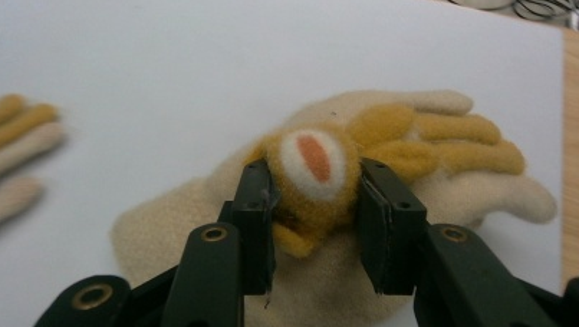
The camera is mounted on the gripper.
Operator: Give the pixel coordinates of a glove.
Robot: <415, 172>
